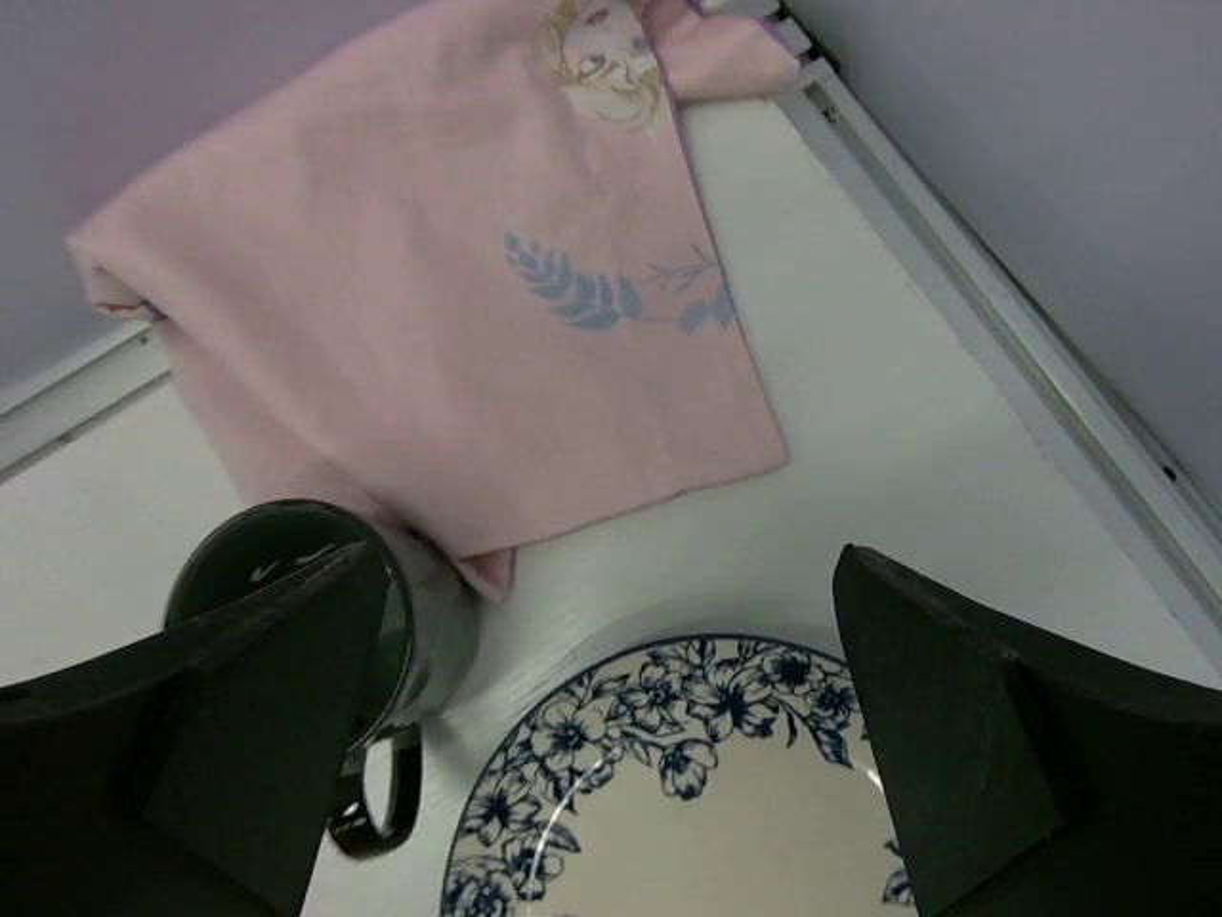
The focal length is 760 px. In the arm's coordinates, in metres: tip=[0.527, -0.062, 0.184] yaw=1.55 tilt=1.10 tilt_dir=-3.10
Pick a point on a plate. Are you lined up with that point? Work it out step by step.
Plate: pixel (707, 803)
Where the gripper would land if it went straight down: (661, 604)
Offset right in the image ≈ 0.017 m
Offset up in the image ≈ -0.079 m
Image right, in the arm's axes = (cos(yaw), sin(yaw)) = (cos(1.55), sin(1.55)) = (0.021, 1.000)
Image up, in the arm's axes = (-sin(yaw), cos(yaw)) = (-1.000, 0.021)
Move = offset right × image right + offset up × image up = 0.017 × (0.021, 1.000) + (-0.079) × (-1.000, 0.021) = (0.079, 0.015) m
New position = tip + move = (0.527, -0.062) + (0.079, 0.015) = (0.606, -0.047) m
Distance to move = √(0.079² + 0.015²) = 0.080 m
Lined up (within 0.02 m)? 0.080 ≥ 0.02, so no
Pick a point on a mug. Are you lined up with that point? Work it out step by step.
Mug: pixel (443, 627)
Where the gripper would land if it went straight down: (661, 604)
Offset right in the image ≈ -0.076 m
Offset up in the image ≈ -0.011 m
Image right, in the arm's axes = (cos(yaw), sin(yaw)) = (cos(1.55), sin(1.55)) = (0.021, 1.000)
Image up, in the arm's axes = (-sin(yaw), cos(yaw)) = (-1.000, 0.021)
Move = offset right × image right + offset up × image up = -0.076 × (0.021, 1.000) + (-0.011) × (-1.000, 0.021) = (0.009, -0.076) m
New position = tip + move = (0.527, -0.062) + (0.009, -0.076) = (0.536, -0.138) m
Distance to move = √(0.009² + (-0.076)²) = 0.077 m
Lined up (within 0.02 m)? 0.077 ≥ 0.02, so no
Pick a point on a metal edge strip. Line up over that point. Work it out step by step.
Metal edge strip: pixel (993, 325)
Where the gripper would land if it went straight down: (661, 604)
Offset right in the image ≈ 0.152 m
Offset up in the image ≈ 0.123 m
Image right, in the arm's axes = (cos(yaw), sin(yaw)) = (cos(1.55), sin(1.55)) = (0.021, 1.000)
Image up, in the arm's axes = (-sin(yaw), cos(yaw)) = (-1.000, 0.021)
Move = offset right × image right + offset up × image up = 0.152 × (0.021, 1.000) + 0.123 × (-1.000, 0.021) = (-0.120, 0.155) m
New position = tip + move = (0.527, -0.062) + (-0.120, 0.155) = (0.407, 0.093) m
Distance to move = √((-0.120)² + 0.155²) = 0.196 m
Already lined up (within 0.02 m)? 0.196 ≥ 0.02, so no
